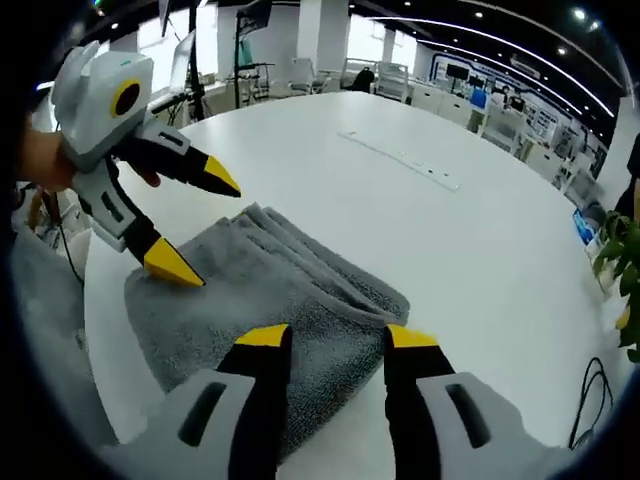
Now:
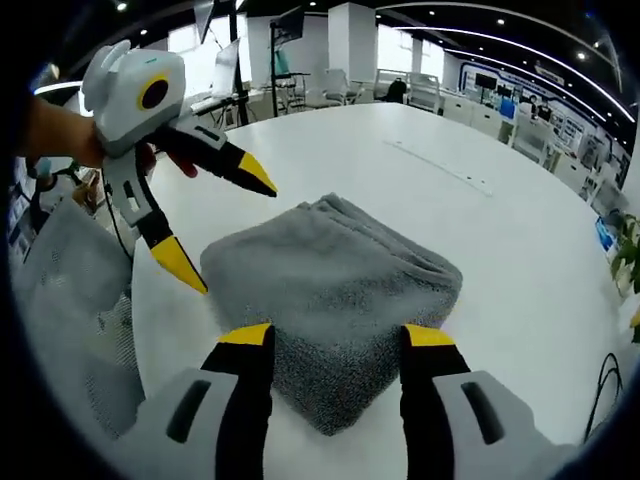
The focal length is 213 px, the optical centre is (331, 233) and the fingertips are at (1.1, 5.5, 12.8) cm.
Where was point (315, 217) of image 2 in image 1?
[232, 236]
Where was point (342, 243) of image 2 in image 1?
[260, 270]
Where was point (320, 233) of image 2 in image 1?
[235, 257]
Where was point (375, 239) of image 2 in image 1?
[296, 264]
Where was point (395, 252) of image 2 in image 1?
[320, 281]
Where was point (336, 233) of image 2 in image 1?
[252, 257]
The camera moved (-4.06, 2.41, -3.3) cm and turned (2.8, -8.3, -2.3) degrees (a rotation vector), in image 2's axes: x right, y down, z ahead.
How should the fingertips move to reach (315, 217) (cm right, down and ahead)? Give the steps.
In image 1: (232, 236)
Lens distortion: too large to triangulate
Estimated depth ≈ 21.6 cm
Right of the camera = (x − centre x) × depth / focal length = (315 − 331) × 21.6 / 213 = -1.6 cm
Down from the camera = (y − centre y) × depth / focal length = (217 − 233) × 21.6 / 213 = -1.6 cm
Offset = (right, down, depth) − fingertips = (-1.6, -1.6, 21.6) − (1.1, 5.5, 12.8) = (-2.7, -7.1, 8.8) cm
If I closed now, would that point be between the fingertips? no
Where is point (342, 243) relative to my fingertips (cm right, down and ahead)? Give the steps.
In image 1: (260, 270)
Lens distortion: small
With the camera's turn undone = (260, 270) rotated by (-2.8, 8.3, 2.3) degrees = (291, 277)
Disparity in x = 291 − 342 = -51 px
Pixels from centre = 291 − 331 = -40 px
Depth = (focal length × move right − pixels from centre × move ahead) / disparity = (213 × (-4.06) − (-40) × (-3.3)) / (-51) = (-864.78 − 132) / (-51) = -996.78 / (-51) = 19.5 cm
Right of the camera = (x − centre x) × depth / focal length = (342 − 331) × 19.5 / 213 = 1.0 cm
Down from the camera = (y − centre y) × depth / focal length = (243 − 233) × 19.5 / 213 = 0.9 cm
Offset = (right, down, depth) − fingertips = (1.0, 0.9, 19.5) − (1.1, 5.5, 12.8) = (-0.1, -4.6, 6.7) cm
If I closed now, would that point be between the fingertips? no
